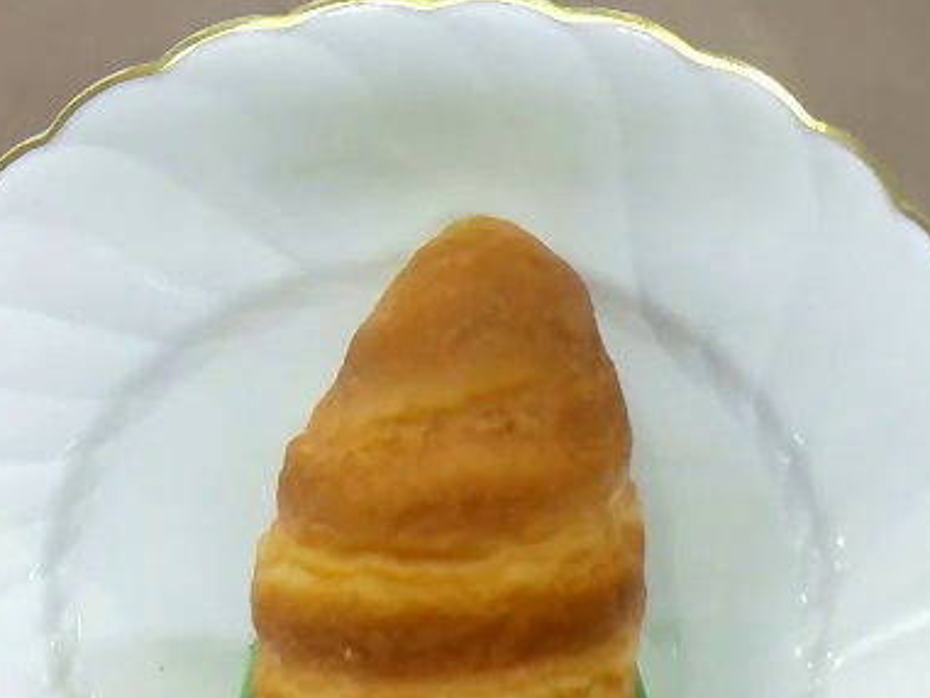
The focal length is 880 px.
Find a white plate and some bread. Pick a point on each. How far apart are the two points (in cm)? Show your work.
White plate: at (59, 330), depth ≈ 13.1 cm
Bread: at (447, 550), depth ≈ 10.5 cm
Gap across the image ≈ 6.7 cm
Depth gap = 13.1 - 10.5 = 2.6 cm
Distance = √(gap across the image² + depth gap²) = √(6.7² + 2.6²) = 7.2 cm
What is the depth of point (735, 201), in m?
0.119
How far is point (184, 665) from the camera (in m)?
0.155
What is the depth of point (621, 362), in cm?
13.3
